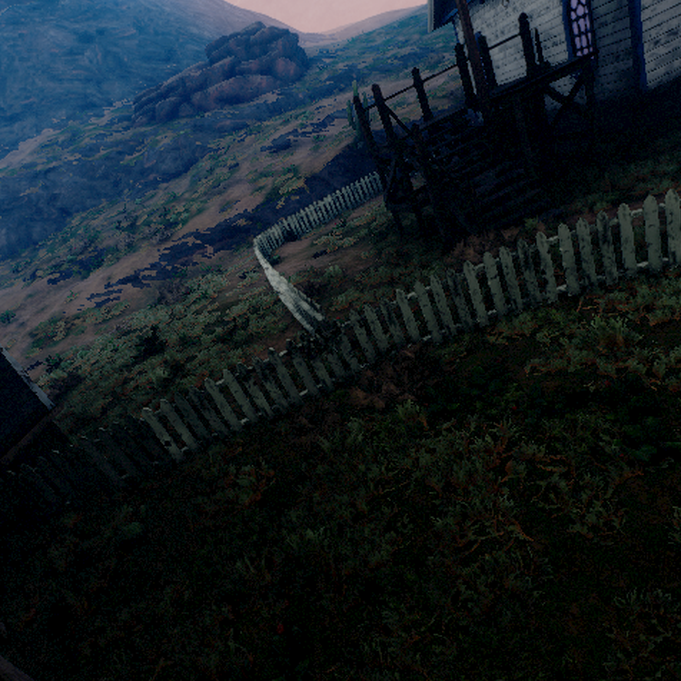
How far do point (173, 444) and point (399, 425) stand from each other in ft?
11.7

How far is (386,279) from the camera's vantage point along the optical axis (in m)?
10.3

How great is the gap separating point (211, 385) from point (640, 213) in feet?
20.0

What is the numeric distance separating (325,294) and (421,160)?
12.0 ft

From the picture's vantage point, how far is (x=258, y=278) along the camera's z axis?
640 inches

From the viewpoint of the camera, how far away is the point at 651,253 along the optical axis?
6.11m

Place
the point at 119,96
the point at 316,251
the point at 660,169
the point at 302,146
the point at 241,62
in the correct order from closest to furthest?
1. the point at 660,169
2. the point at 316,251
3. the point at 302,146
4. the point at 241,62
5. the point at 119,96

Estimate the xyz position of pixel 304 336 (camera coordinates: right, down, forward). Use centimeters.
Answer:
(-53, -2, 655)

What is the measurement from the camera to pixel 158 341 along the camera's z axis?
14.1m

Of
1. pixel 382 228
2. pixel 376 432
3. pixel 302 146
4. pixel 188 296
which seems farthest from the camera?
pixel 302 146

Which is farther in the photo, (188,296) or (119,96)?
(119,96)

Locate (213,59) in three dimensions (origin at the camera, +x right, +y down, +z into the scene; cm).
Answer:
(-1305, -2848, 4944)

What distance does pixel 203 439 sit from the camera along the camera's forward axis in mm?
6795

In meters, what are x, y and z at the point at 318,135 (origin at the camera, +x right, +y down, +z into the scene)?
(-1.41, -12.46, 29.36)

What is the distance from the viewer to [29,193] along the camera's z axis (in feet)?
132

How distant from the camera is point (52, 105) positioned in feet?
178

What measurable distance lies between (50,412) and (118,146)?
41473 millimetres

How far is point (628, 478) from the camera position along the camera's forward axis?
11.9ft

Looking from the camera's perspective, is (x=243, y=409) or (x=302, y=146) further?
(x=302, y=146)

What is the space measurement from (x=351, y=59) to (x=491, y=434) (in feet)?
183

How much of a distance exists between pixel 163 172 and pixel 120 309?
20.4 metres

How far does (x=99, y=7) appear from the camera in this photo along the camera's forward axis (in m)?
63.4
